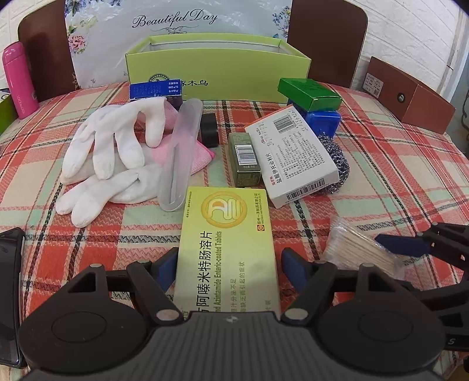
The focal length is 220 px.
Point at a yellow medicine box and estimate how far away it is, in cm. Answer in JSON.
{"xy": [227, 249], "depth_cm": 13.8}
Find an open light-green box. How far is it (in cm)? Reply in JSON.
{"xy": [217, 73], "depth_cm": 28.6}
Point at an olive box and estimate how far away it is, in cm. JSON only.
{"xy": [245, 160], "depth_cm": 20.5}
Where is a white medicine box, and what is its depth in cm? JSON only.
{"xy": [293, 155], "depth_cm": 19.9}
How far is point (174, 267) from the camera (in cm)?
12.7
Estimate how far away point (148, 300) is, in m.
0.065
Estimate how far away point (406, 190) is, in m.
0.241
